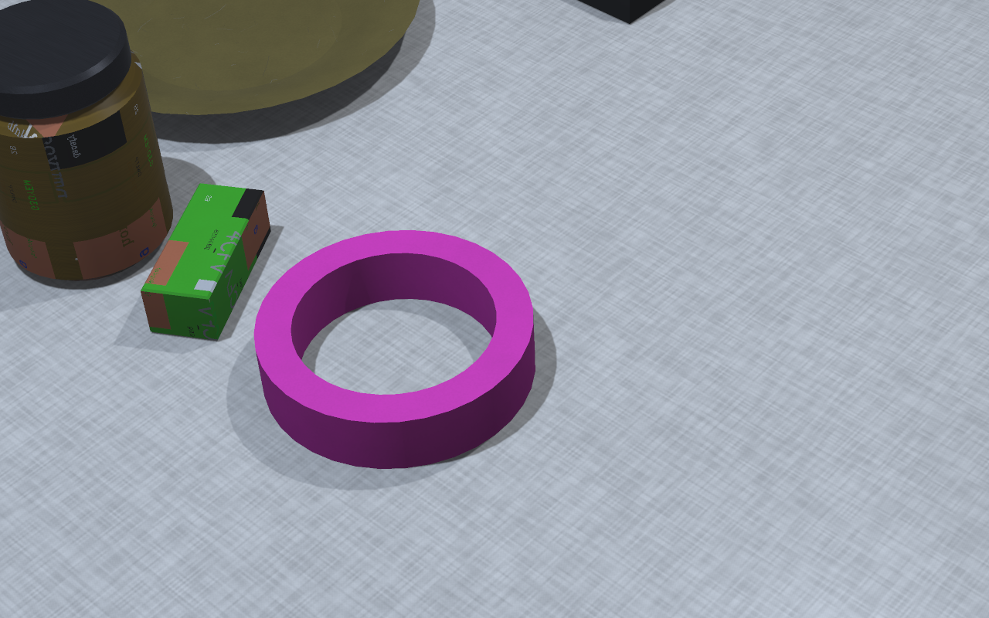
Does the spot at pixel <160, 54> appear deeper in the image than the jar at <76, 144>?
yes
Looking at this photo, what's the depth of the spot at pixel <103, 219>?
27.1 in
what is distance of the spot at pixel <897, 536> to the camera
23.6 in
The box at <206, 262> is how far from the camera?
26.9 in
